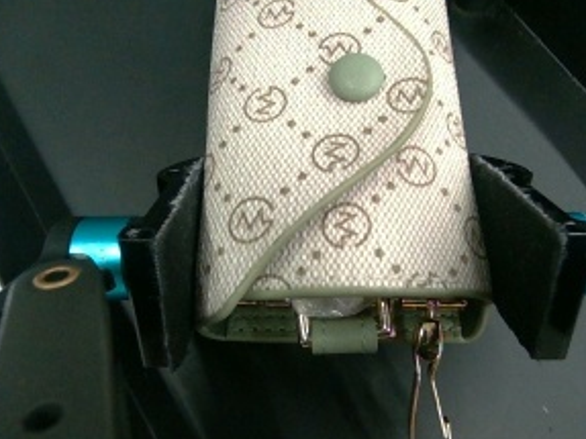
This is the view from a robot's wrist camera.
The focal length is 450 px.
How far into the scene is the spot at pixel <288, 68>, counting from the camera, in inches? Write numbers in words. four inches
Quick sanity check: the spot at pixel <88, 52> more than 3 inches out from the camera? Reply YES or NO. YES
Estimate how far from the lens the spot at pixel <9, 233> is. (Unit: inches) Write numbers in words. four inches
